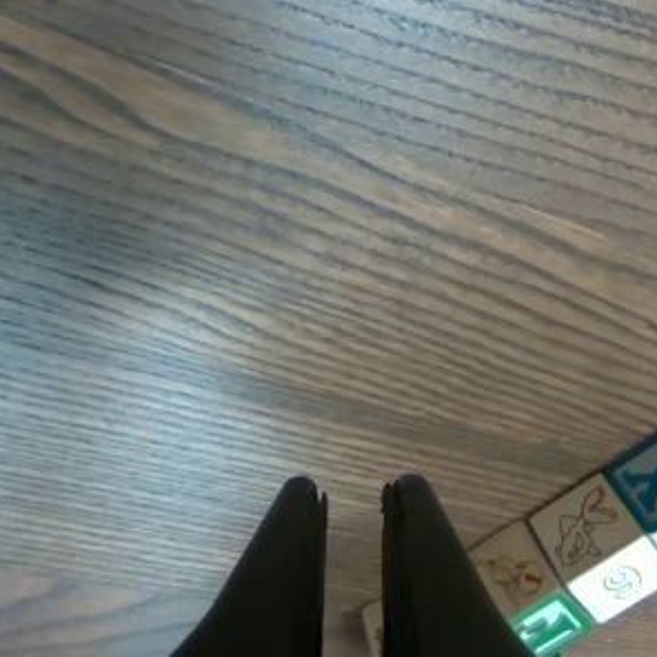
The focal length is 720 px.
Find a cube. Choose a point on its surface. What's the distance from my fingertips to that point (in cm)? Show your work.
Where the fingertips would meet: at (337, 516), depth ≈ 9.5 cm
Cube: at (600, 549), depth ≈ 23.5 cm
Ahead = object depth - fingertip depth = 23.5 - 9.5 = 14.0 cm
Right of the fingertips ≈ 8.5 cm
Down from the fingertips ≈ 6.1 cm
Total distance = sqrt(ahead^2 + right^2 + down^2) = sqrt(14.0^2 + 8.5^2 + 6.1^2) = 17.5 cm
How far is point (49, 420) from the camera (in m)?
0.20
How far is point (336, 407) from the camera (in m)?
0.21
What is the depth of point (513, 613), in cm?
23.7
